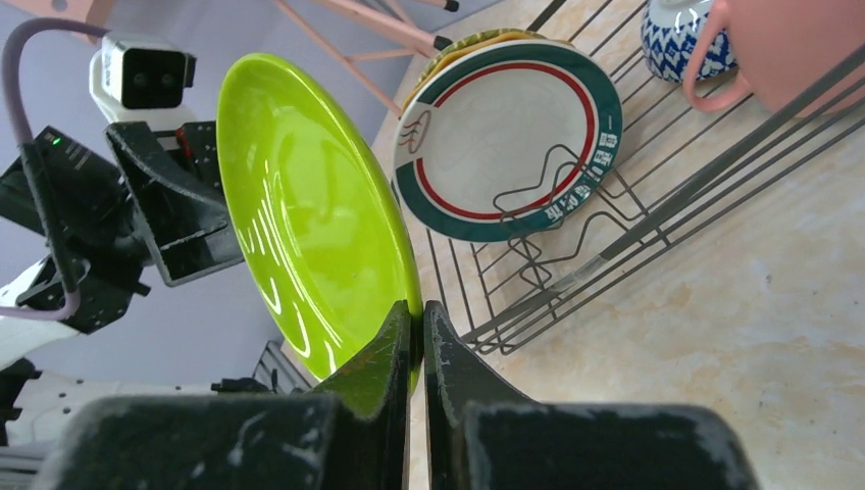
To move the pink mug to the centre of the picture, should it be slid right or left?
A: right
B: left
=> B
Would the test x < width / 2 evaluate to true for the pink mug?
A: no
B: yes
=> A
